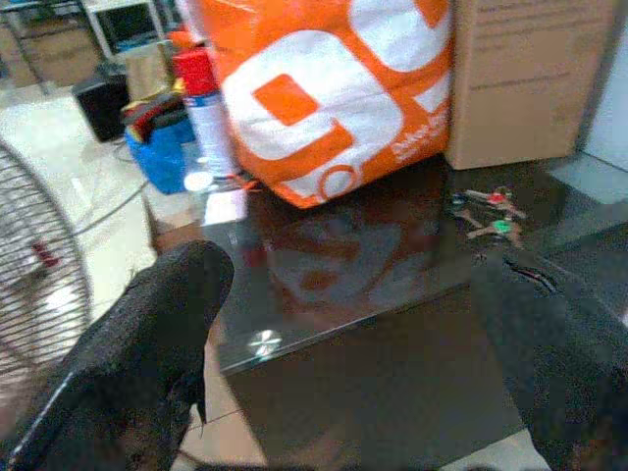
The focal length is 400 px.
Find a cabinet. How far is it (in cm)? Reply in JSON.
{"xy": [324, 295], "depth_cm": 42.3}
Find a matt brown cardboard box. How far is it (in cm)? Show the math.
Position in the image: (524, 73)
Edge pixels: (454, 79), (592, 88)
Size in pixels = √((592 - 454)² + (88 - 79)²) = 138 px
True size ≈ 18.1 cm
Depth = focal length · true size / size in pixels = 400 · 18.1 / 138 = 52.5 cm
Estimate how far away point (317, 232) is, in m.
0.502
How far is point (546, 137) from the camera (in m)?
0.544
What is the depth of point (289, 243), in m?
0.489
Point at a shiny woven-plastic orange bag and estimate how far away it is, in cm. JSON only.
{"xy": [334, 88], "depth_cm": 45.4}
